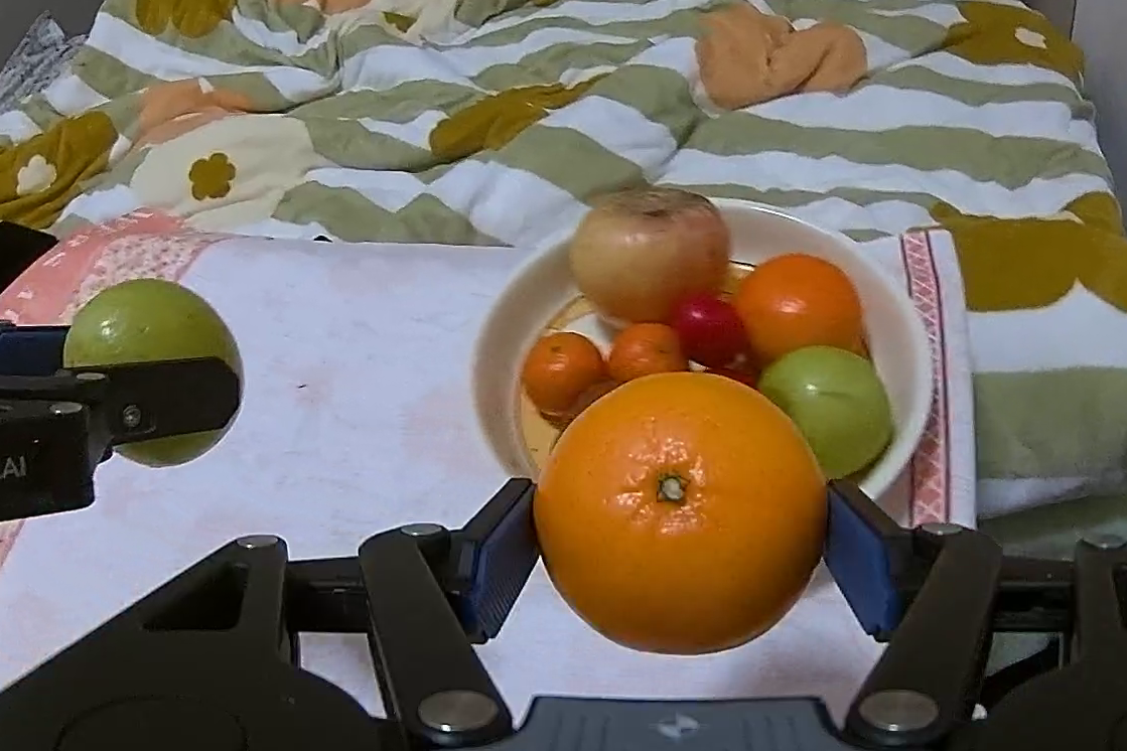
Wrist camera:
The large orange @ (x=684, y=497) width (mm)?
Answer: The width of the large orange @ (x=684, y=497) is 49 millimetres.
